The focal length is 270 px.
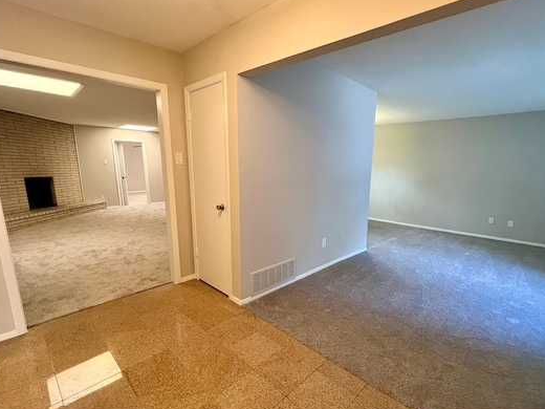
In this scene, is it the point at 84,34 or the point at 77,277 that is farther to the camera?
the point at 77,277

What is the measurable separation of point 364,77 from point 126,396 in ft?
12.3

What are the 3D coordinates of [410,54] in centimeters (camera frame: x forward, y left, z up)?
(254, -130, 140)

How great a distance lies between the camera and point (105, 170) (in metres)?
8.36

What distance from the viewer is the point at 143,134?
920 cm

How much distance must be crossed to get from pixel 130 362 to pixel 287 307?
4.33ft

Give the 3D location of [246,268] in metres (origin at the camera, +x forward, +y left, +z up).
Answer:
(2.61, 0.24, -0.64)

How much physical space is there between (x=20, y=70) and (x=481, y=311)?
5.41m

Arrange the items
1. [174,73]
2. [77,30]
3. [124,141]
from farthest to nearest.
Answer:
1. [124,141]
2. [174,73]
3. [77,30]

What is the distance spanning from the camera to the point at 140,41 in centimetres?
268

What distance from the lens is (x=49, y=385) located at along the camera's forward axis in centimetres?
168

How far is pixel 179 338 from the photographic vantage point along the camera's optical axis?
2089 mm

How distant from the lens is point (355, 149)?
377cm

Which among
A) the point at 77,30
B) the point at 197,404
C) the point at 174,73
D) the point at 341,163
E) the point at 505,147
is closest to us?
the point at 197,404

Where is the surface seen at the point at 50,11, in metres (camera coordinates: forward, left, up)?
(2.19, 1.62, 1.41)

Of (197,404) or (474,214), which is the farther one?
(474,214)

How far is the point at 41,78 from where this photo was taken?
397cm

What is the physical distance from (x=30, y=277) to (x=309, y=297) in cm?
330

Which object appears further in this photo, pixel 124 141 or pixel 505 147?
pixel 124 141

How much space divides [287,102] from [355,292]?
2119mm

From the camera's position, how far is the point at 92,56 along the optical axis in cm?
244

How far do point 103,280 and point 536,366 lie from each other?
13.4 feet

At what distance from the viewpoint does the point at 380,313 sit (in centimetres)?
240
